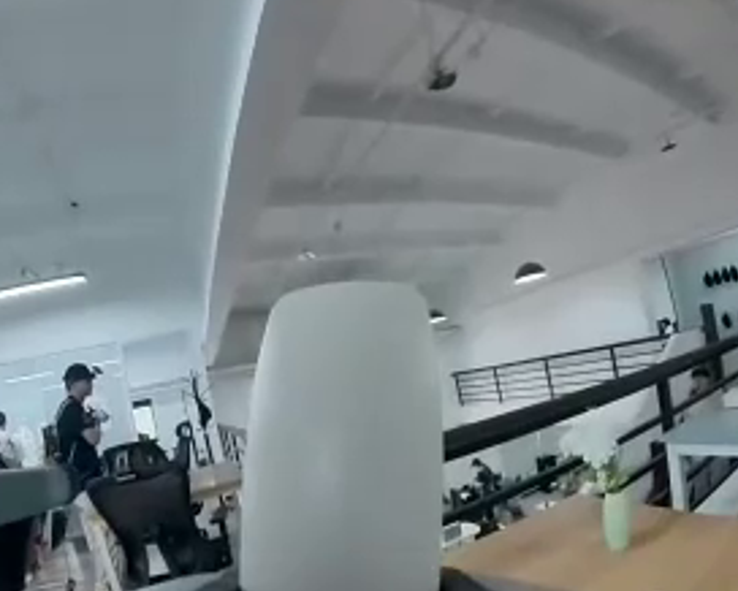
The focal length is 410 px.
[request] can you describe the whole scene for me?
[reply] it's a tilted view of a big, bright indoor space with a high white ceiling and black railings. a large pale rounded object blocks the middle, and on the right there's a table with a green vase of flowers. on the left, a person in dark clothes and a cap stands near some black bags or gear.
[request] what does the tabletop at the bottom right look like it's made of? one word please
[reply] wood
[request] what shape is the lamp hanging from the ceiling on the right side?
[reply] a dome, like half a ball
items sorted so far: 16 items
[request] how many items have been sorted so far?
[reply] 16 items
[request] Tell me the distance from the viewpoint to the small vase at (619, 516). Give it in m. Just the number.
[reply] 0.69
